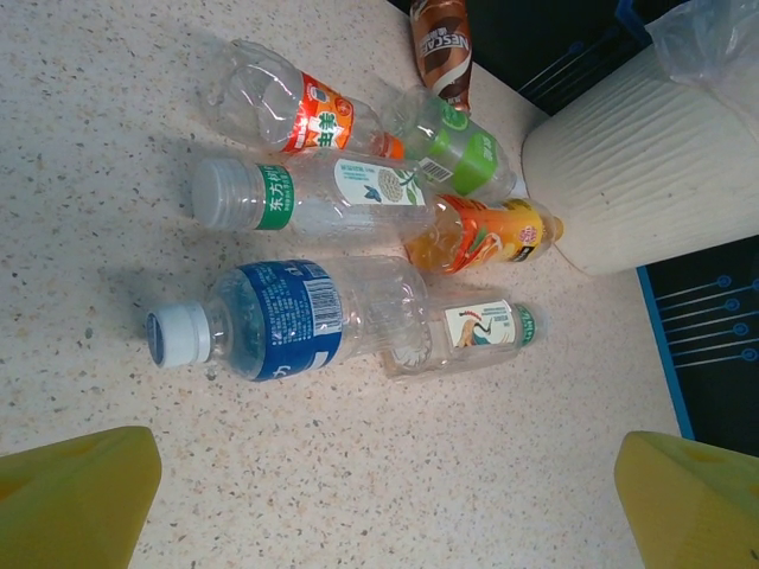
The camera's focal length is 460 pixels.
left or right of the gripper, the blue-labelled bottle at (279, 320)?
To line up with the blue-labelled bottle at (279, 320), the gripper must shift left.
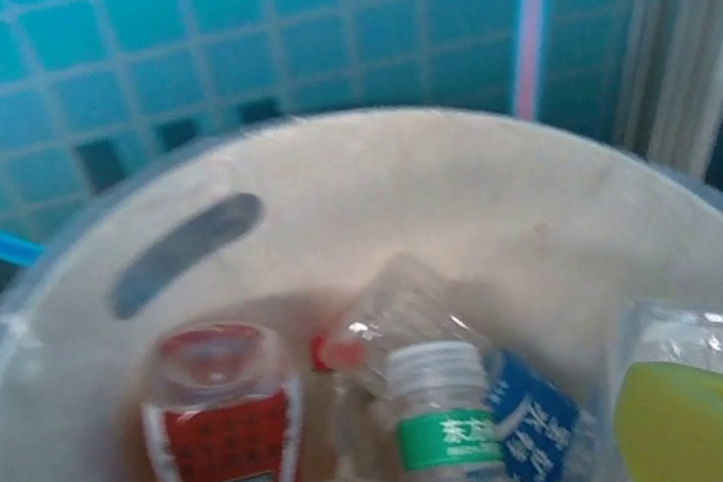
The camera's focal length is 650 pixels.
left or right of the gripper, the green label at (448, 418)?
To line up with the green label at (448, 418), the gripper must shift right.
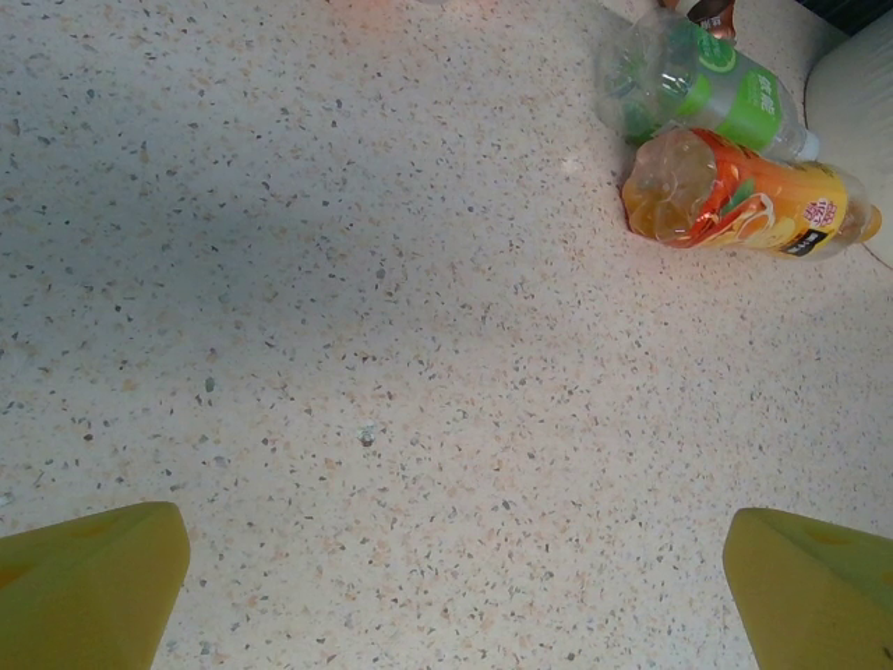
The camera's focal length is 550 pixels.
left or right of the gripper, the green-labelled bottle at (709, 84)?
To line up with the green-labelled bottle at (709, 84), the gripper must shift right.
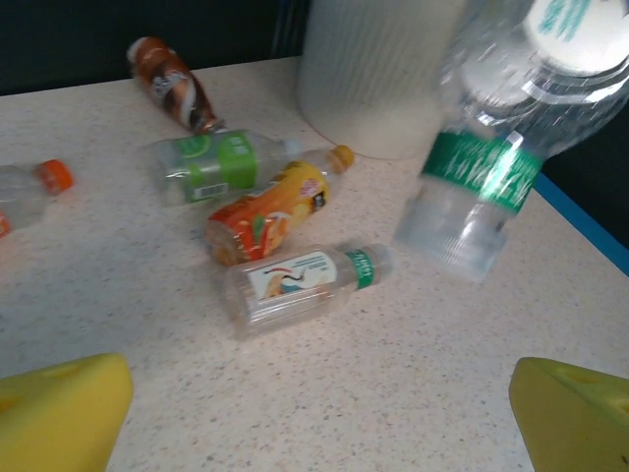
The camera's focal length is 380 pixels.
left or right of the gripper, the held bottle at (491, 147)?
To line up with the held bottle at (491, 147), the gripper must shift right.
